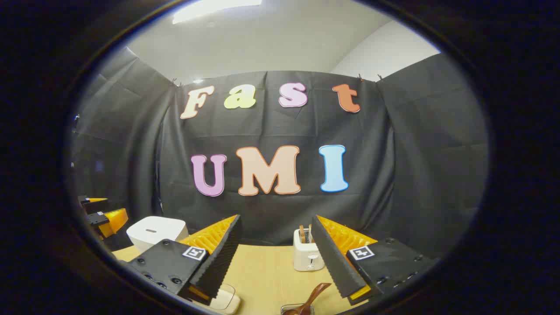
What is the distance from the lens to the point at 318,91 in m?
0.89

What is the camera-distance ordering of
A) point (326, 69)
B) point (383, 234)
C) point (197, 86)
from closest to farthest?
point (383, 234)
point (197, 86)
point (326, 69)

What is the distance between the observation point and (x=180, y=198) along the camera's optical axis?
741mm

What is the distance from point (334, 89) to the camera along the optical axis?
0.89 meters

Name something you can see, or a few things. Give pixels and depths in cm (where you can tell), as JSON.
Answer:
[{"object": "chopstick holder", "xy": [297, 309]}, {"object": "toaster", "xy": [307, 253], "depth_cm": 38.3}, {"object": "rice cooker", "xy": [155, 232]}, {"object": "wooden spoon", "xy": [312, 297]}]

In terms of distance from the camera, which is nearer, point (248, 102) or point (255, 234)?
point (255, 234)

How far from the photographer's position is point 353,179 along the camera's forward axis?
752 mm

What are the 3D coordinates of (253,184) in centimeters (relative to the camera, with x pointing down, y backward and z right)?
(15.4, -77.6, -15.4)

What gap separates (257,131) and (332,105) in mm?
558

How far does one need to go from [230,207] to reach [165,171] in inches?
22.62

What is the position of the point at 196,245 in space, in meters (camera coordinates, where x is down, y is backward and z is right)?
(0.075, -0.076, -0.065)

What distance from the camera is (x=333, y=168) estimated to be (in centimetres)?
77.6

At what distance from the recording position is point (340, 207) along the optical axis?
72.2 centimetres

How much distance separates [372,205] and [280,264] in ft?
2.15

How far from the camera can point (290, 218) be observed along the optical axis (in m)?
0.75

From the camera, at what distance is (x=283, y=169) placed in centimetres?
78.6

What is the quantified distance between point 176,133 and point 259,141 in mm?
648

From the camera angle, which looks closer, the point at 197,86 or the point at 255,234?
the point at 255,234
